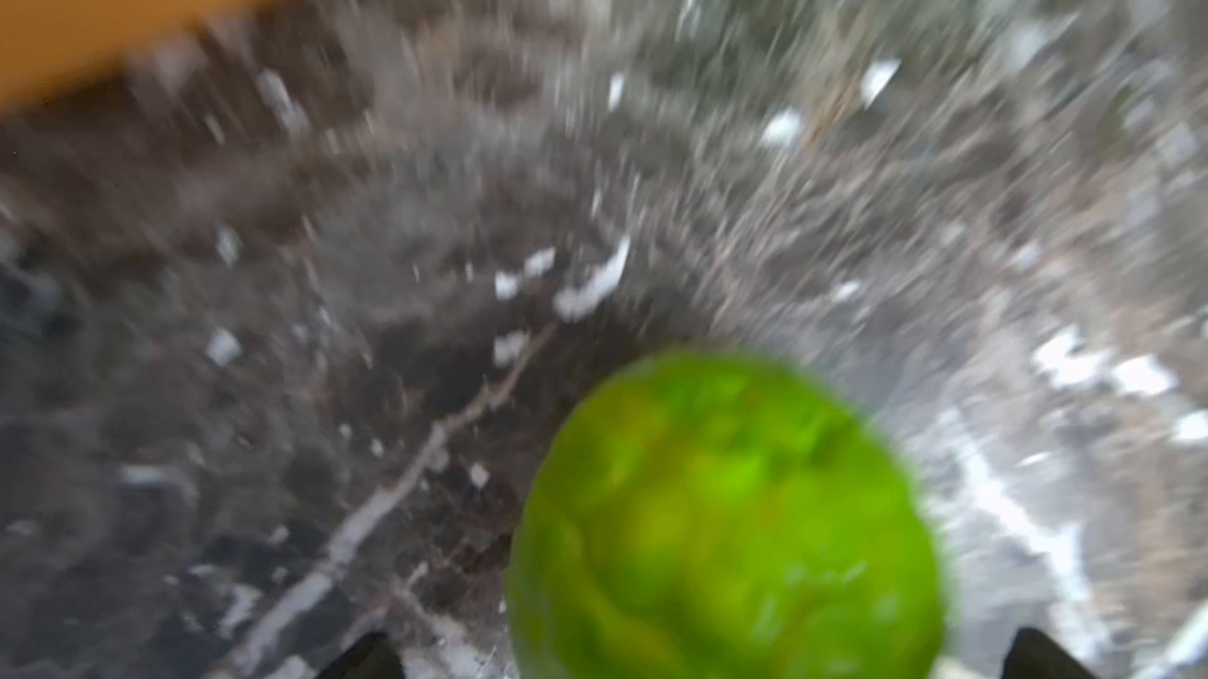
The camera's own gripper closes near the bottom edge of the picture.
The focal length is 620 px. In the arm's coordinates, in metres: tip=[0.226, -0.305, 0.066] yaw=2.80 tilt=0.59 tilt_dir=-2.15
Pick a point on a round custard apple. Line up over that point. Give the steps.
Round custard apple: at (727, 607)
Where the gripper would land: (697, 663)
Gap right in the picture ≈ 0.001 m
Gap up in the picture ≈ 0.015 m
Picture right, in the arm's axes = (cos(yaw), sin(yaw)) = (cos(2.80), sin(2.80)) = (-0.942, 0.335)
Picture up, in the arm's axes = (-sin(yaw), cos(yaw)) = (-0.335, -0.942)
Move = gap right × picture right + gap up × picture up = 0.001 × (-0.942, 0.335) + 0.015 × (-0.335, -0.942) = (-0.006, -0.014) m
New position = tip + move = (0.226, -0.305) + (-0.006, -0.014) = (0.220, -0.319) m
Length of the move = √((-0.006)² + (-0.014)²) = 0.015 m
Lined up already (within 0.02 m)? 0.015 < 0.02, so yes
